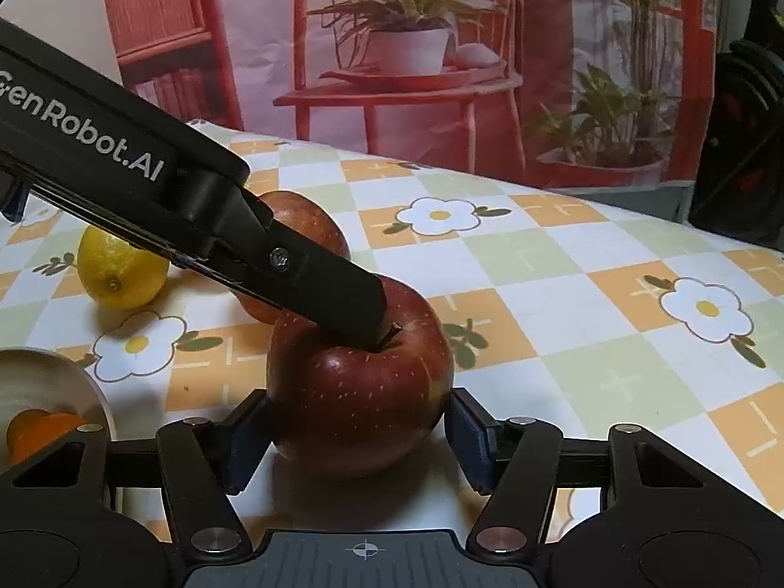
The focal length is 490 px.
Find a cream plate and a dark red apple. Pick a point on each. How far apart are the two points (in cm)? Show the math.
Cream plate: pixel (1, 382), depth ≈ 19.3 cm
Dark red apple: pixel (351, 412), depth ≈ 12.1 cm
Offset in the image plane ≈ 18.0 cm
Depth offset = 19.3 - 12.1 = 7.2 cm
Total distance = √(offset in the image plane² + depth offset²) = √(18.0² + 7.2²) = 19.4 cm
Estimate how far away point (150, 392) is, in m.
0.21
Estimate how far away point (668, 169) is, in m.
0.95
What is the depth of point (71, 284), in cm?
29.9
